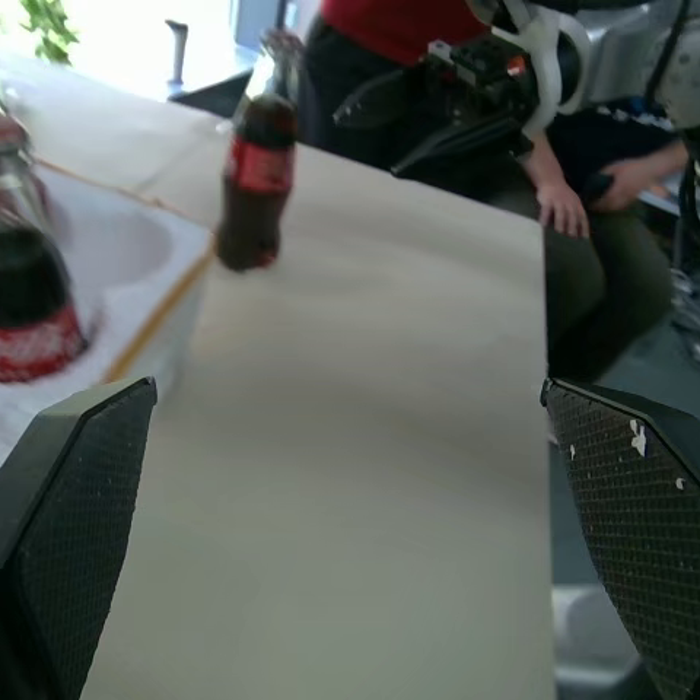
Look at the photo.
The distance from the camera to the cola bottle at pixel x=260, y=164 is 41.8 cm.
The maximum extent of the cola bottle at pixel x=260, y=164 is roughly 17.1 cm.
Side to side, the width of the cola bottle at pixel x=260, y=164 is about 4.9 cm.
